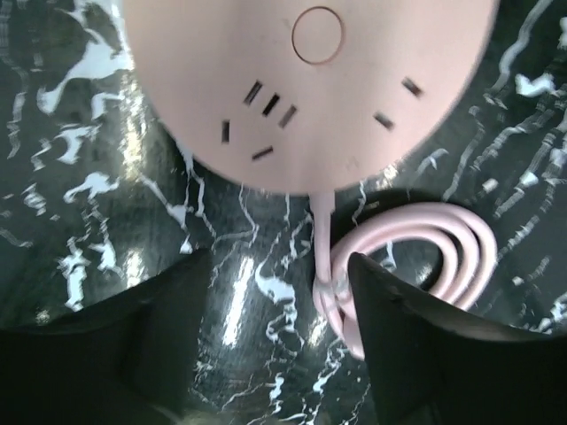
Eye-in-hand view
far object the spot at (27, 287) vs the spot at (56, 322): The spot at (27, 287)
the spot at (325, 363) behind the spot at (501, 228) (depth): 54 millimeters
camera range to the spot at (297, 180): 117 millimeters
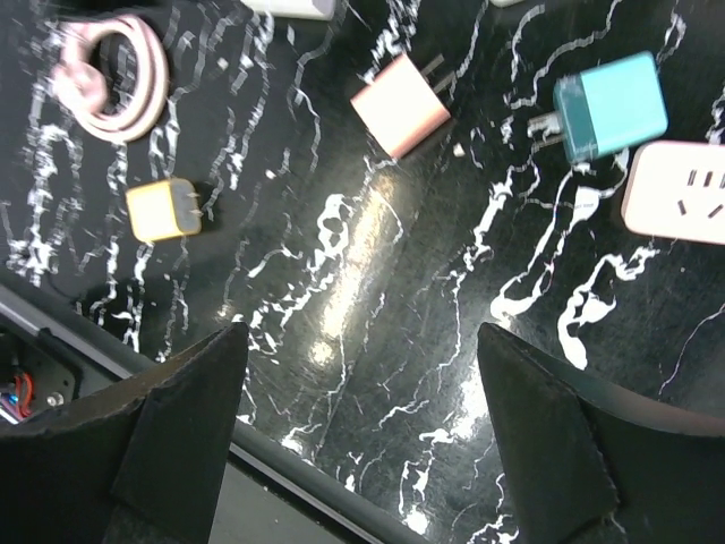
far object the spot at (122, 252) vs the spot at (352, 371): The spot at (122, 252)
the spot at (134, 178) behind the spot at (386, 406) (depth): 58 millimeters
camera range to the spot at (387, 48): 281 millimeters
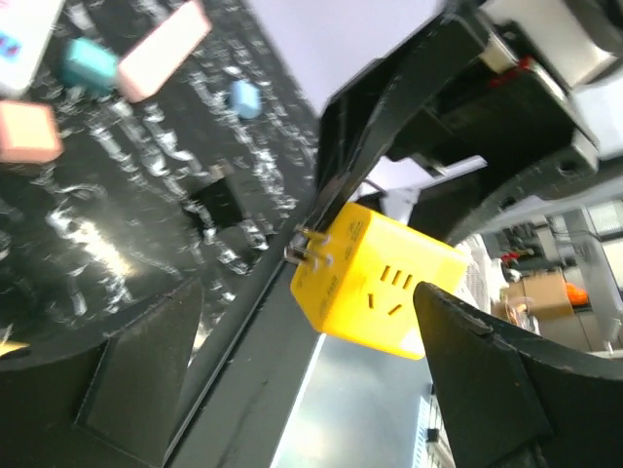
far object the spot at (261, 324) vs the spot at (468, 431): The spot at (261, 324)
camera range to the spot at (166, 400): 112 millimeters
